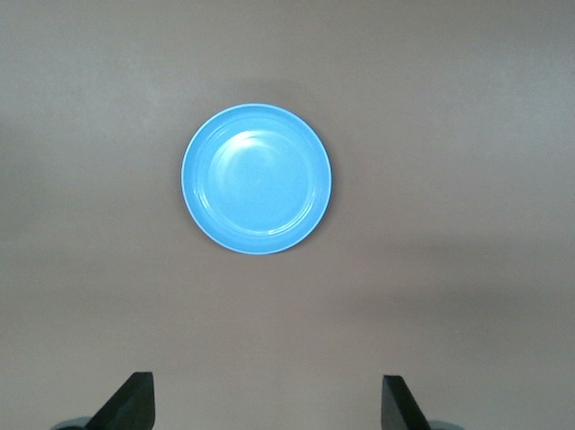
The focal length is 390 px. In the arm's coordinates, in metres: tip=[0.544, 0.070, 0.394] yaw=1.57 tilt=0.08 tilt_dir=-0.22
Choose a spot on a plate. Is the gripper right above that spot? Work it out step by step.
Plate: at (255, 172)
Going straight down, the gripper lands at: (291, 231)
Gap right in the image ≈ -0.048 m
Gap up in the image ≈ 0.080 m
Image right, in the arm's axes = (cos(yaw), sin(yaw)) = (cos(1.57), sin(1.57)) = (0.001, 1.000)
Image up, in the arm's axes = (-sin(yaw), cos(yaw)) = (-1.000, 0.001)
Move = gap right × image right + gap up × image up = -0.048 × (0.001, 1.000) + 0.080 × (-1.000, 0.001) = (-0.080, -0.048) m
Goal = tip + move = (0.544, 0.070) + (-0.080, -0.048) = (0.464, 0.022) m
Length of the move = √((-0.080)² + (-0.048)²) = 0.093 m
Lined up (within 0.02 m)? 0.093 ≥ 0.02, so no
